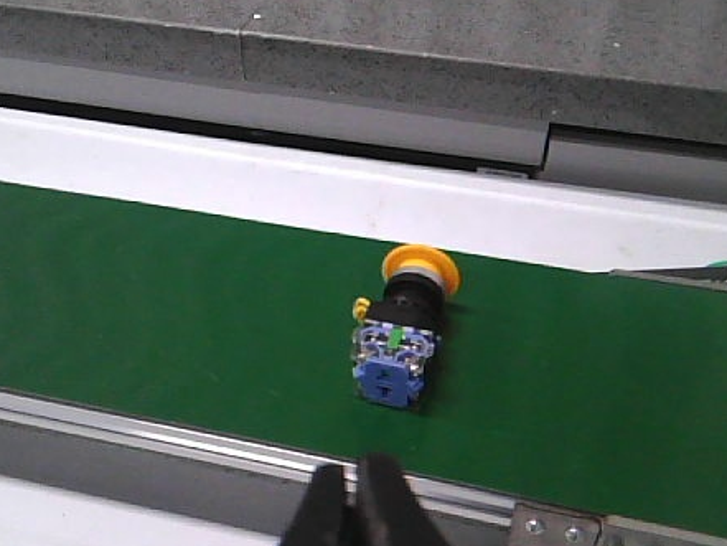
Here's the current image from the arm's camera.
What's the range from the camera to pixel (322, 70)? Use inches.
Somewhere near 22.5 in.
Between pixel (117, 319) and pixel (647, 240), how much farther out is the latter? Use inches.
Pixel (647, 240) sits 6.5 in further back.
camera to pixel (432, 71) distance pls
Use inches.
21.9 in from the camera.
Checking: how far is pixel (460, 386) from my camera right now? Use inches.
Maybe 14.4 in.
